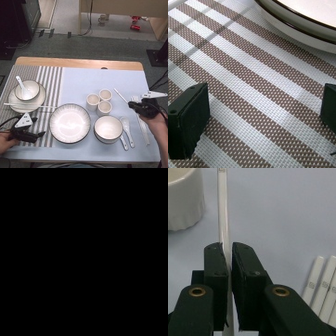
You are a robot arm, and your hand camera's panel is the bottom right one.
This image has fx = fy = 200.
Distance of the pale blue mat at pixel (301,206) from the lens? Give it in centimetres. 24
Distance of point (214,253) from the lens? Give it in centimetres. 9
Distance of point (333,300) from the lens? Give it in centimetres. 19
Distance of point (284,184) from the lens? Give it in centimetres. 25
